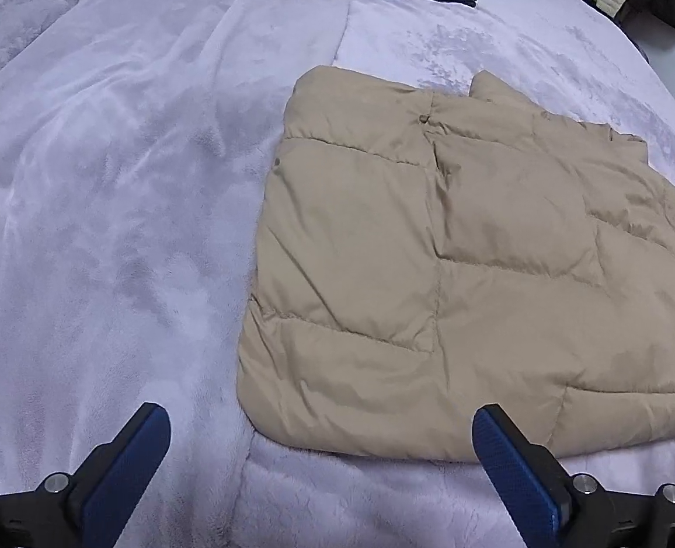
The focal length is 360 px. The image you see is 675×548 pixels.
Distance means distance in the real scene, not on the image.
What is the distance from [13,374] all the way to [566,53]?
3.015 feet

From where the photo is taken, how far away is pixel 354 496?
0.174m

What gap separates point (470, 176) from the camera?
0.695 ft

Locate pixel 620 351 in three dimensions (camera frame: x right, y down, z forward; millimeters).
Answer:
(182, 44, 174)

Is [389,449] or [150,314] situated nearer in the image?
[389,449]

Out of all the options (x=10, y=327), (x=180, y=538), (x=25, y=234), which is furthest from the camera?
(x=25, y=234)

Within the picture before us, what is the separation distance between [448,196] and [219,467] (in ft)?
0.673

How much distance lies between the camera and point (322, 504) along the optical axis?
0.561ft

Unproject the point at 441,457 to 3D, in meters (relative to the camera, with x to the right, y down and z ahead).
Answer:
(0.057, 0.097, 0.169)

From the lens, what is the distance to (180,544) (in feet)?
0.487

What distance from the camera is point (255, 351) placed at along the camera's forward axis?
0.611ft

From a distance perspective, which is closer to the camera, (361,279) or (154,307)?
(361,279)

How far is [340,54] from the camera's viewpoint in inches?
15.06

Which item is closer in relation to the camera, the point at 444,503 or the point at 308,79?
the point at 444,503

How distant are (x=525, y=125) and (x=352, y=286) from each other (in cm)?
20.7

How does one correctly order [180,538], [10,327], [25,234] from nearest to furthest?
[180,538] → [10,327] → [25,234]

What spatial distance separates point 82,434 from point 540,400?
27.3 centimetres

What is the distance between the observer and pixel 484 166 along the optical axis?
218 mm

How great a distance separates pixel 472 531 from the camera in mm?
162

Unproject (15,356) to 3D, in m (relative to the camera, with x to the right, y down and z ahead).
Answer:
(-0.227, 0.053, 0.173)

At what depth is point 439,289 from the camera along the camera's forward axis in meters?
0.195

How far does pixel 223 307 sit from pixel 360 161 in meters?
0.127

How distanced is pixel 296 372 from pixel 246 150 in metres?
0.191
